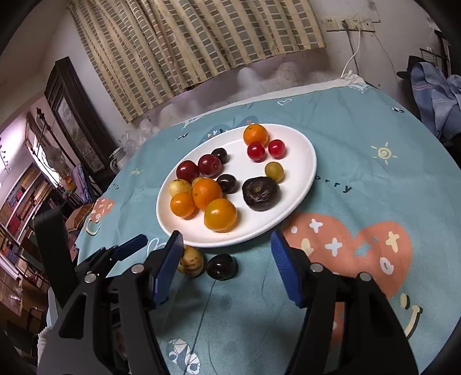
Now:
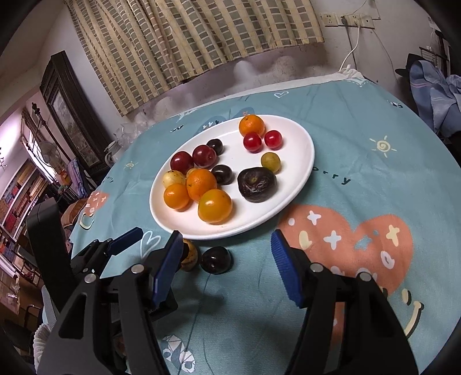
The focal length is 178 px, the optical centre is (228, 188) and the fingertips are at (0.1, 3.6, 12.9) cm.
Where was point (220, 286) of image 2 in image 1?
[225, 291]
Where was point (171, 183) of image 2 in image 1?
[177, 191]
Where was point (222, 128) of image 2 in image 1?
[226, 137]
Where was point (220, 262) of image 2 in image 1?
[225, 268]
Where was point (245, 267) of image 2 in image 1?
[249, 273]
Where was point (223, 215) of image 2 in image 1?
[228, 223]
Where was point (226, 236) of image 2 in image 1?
[231, 244]
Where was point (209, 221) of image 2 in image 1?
[214, 229]
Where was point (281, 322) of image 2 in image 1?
[282, 326]
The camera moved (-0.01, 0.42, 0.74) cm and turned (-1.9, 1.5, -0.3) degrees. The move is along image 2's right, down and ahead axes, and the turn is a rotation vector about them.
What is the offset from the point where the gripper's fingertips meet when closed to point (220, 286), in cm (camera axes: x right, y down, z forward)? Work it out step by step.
Same point in image 1: (225, 291)
Lens distortion: too large to triangulate
Depth ≈ 15.8 cm
Right of the camera ≈ -0.7 cm
Down from the camera ≈ 9.8 cm
Offset = (right, down, depth) − fingertips = (-0.7, 9.8, 15.8) − (0.1, 3.6, 12.9) = (-0.8, 6.2, 2.9) cm
Between the fingers? no
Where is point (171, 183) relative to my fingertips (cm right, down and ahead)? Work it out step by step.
Same point in image 1: (177, 191)
Lens distortion: small
Corrected for the turn = (177, 191) rotated by (1.9, -1.5, 0.3) degrees = (172, 185)
Parallax in y = 185 − 183 = 2 px, too small to triangulate
Depth ≈ 25.9 cm
Right of the camera ≈ -8.6 cm
Down from the camera ≈ -0.8 cm
Offset = (right, down, depth) − fingertips = (-8.6, -0.8, 25.9) − (0.1, 3.6, 12.9) = (-8.7, -4.4, 13.0) cm
Between the fingers? no
